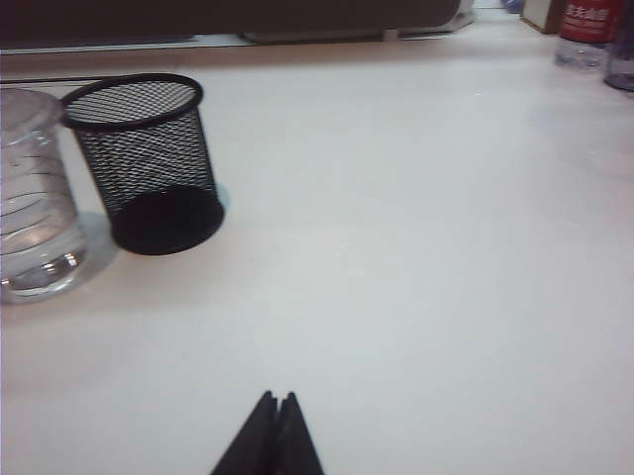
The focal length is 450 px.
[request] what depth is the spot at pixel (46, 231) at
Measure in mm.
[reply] 267mm
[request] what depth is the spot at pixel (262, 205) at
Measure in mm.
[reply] 367mm
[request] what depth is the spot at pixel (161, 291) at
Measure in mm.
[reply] 291mm
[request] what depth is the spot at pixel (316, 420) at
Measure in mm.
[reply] 221mm
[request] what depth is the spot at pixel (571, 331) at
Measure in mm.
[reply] 263mm
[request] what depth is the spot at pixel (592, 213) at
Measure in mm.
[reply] 354mm
